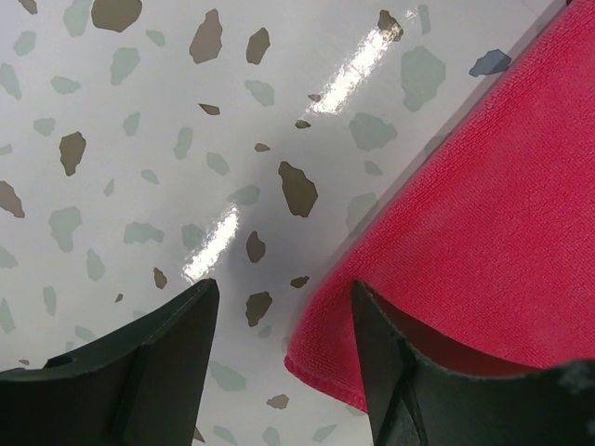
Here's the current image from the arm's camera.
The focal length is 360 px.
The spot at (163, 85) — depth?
14.9 cm

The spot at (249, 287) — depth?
16.8 cm

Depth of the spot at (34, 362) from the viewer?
18.3 cm

